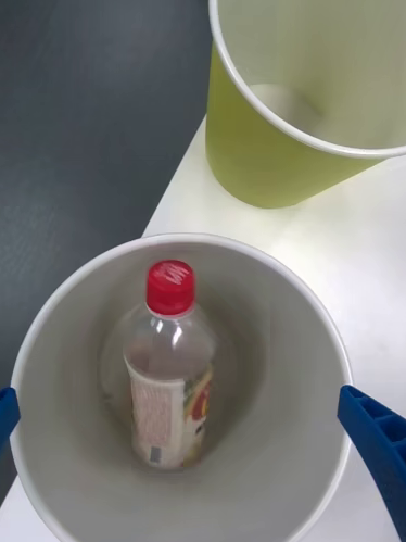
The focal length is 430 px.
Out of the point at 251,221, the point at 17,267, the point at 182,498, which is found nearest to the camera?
the point at 182,498

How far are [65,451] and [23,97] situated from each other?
48.85 inches

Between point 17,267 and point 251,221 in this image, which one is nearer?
point 251,221

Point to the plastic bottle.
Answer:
(170,379)

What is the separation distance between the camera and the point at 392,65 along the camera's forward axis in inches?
15.14

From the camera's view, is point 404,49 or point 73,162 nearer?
point 404,49

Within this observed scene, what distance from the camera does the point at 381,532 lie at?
0.485m

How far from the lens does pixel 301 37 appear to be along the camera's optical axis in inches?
16.83

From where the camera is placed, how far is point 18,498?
17.20 inches

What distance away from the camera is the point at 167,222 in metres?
0.498

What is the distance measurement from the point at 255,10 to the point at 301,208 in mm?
225

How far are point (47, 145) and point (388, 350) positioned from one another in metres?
1.106

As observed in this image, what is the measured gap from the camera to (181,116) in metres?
1.288

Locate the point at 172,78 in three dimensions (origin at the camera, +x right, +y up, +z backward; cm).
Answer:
(-9.5, 58.2, -129.5)

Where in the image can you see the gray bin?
[282, 493]

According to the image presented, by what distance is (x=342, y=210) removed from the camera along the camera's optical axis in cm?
53.0

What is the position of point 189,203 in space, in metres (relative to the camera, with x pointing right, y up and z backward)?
(-0.016, 0.079, -0.505)

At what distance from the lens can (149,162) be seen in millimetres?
1269

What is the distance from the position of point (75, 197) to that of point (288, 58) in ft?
2.979
